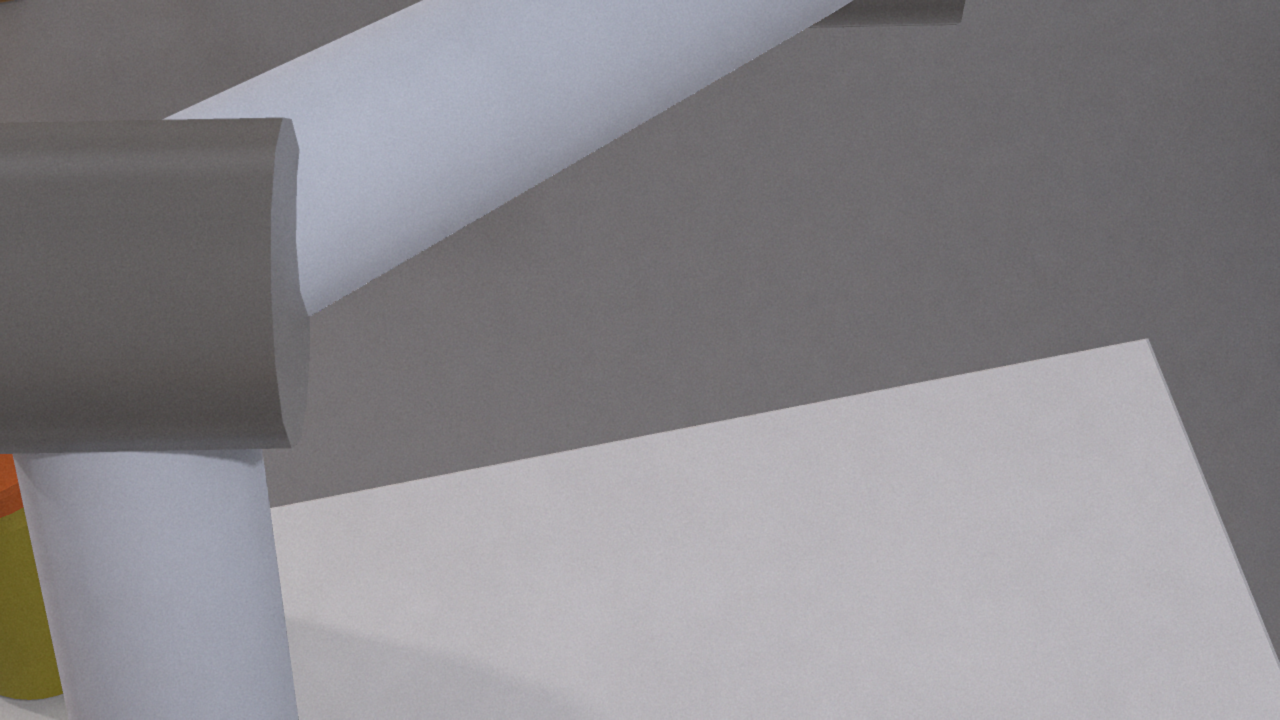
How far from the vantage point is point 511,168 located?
0.674 metres

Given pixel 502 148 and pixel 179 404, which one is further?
pixel 502 148

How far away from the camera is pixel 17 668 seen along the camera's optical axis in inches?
46.07

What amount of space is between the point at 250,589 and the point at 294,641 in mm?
587

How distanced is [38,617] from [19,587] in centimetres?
2.5

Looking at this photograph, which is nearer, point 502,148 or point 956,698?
point 502,148

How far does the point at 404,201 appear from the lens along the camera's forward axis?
636mm

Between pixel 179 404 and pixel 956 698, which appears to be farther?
pixel 956 698

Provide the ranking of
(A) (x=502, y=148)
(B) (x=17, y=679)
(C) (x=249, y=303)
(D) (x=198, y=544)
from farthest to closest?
1. (B) (x=17, y=679)
2. (A) (x=502, y=148)
3. (D) (x=198, y=544)
4. (C) (x=249, y=303)

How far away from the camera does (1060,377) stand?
4.219 feet

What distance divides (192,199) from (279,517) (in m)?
0.694

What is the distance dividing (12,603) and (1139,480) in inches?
18.62

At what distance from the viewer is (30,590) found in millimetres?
1128

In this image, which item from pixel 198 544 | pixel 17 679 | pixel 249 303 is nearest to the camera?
pixel 249 303

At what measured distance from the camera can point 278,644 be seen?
25.79 inches

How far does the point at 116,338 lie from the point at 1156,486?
2.503 feet

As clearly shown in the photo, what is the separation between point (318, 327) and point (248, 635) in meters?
1.615

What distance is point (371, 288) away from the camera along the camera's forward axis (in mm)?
2265

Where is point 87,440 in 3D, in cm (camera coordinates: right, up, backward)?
(-10.9, -1.6, -58.2)

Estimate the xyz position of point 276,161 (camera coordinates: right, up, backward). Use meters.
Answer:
(-0.071, 0.039, -0.572)

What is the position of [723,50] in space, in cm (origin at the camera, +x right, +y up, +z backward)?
(2.1, 8.0, -75.6)

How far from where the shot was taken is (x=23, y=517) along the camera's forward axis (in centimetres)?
109.5

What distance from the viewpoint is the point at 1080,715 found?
1189 millimetres
